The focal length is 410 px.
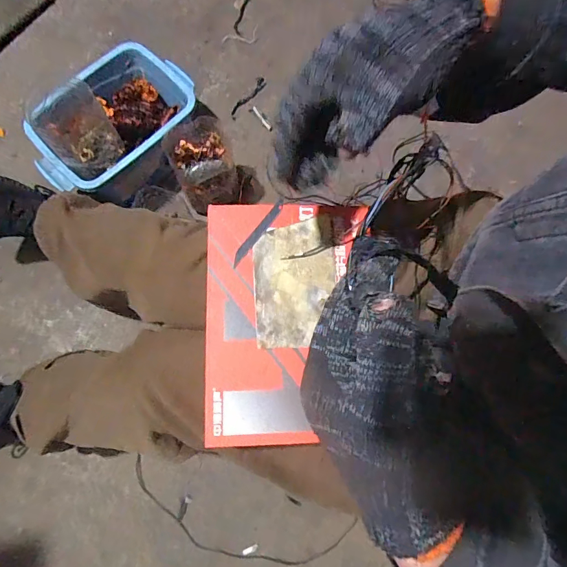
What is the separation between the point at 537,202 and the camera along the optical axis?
10.27 inches

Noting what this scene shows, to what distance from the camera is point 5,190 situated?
2.161ft

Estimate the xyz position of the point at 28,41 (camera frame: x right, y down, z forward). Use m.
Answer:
(-0.548, -0.520, 0.870)

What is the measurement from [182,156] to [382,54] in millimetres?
528

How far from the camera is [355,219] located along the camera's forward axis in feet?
1.241

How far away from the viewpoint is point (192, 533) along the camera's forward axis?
69.4 centimetres

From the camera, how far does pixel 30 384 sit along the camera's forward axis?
1.810 ft

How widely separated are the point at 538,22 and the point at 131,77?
2.341 feet

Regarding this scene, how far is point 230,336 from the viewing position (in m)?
0.348

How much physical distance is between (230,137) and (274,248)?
1.933 feet

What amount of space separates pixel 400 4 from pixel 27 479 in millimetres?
1241

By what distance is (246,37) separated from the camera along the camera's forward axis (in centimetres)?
91.0

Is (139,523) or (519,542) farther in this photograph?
(139,523)

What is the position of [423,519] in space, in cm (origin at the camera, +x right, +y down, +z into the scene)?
(6.3, 10.5, 18.1)

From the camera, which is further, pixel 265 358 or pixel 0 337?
pixel 0 337

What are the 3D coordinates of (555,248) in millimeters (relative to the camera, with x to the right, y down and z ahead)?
(166, -21, 248)

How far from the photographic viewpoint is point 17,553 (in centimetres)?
69.8

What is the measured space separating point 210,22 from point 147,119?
0.358 meters

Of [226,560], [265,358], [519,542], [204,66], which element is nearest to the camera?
[519,542]

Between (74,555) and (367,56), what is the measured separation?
0.856 metres

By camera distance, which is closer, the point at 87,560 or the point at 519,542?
the point at 519,542

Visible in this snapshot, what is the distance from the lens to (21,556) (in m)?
0.697

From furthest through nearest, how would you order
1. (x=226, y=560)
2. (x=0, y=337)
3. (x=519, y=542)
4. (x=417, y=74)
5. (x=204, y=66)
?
(x=204, y=66), (x=0, y=337), (x=226, y=560), (x=417, y=74), (x=519, y=542)
